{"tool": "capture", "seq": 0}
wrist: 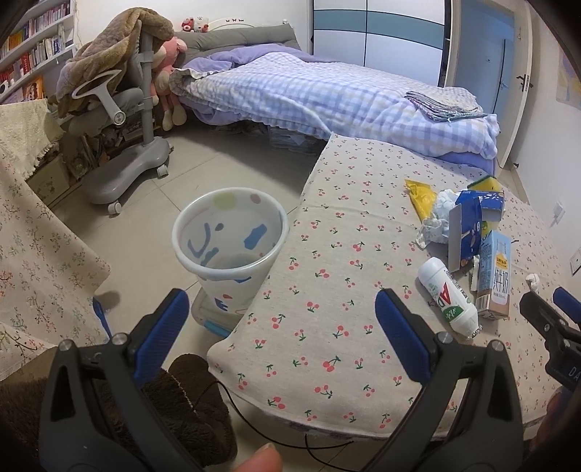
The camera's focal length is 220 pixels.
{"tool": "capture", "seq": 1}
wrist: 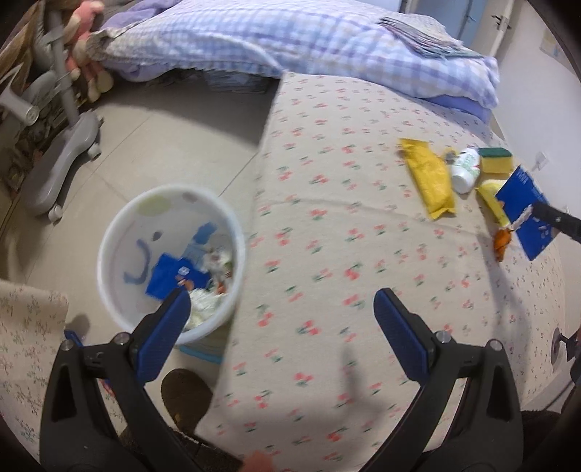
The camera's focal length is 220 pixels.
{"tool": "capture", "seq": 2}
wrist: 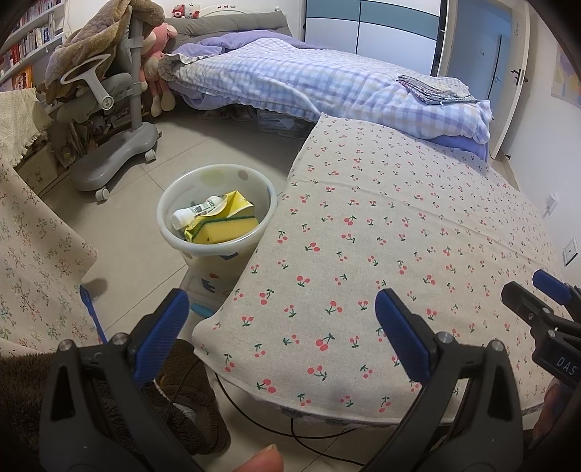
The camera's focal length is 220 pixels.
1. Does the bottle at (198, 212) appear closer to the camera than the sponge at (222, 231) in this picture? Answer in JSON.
{"value": false}
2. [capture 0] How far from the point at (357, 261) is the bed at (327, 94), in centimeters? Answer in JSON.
{"value_cm": 61.0}
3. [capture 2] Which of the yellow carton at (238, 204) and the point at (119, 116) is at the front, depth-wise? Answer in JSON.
{"value": "yellow carton at (238, 204)"}
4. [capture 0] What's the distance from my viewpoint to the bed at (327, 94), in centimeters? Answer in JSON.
{"value_cm": 63.3}
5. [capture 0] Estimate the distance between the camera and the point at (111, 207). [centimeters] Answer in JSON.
{"value_cm": 78.7}
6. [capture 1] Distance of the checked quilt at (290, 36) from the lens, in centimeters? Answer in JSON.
{"value_cm": 38.6}
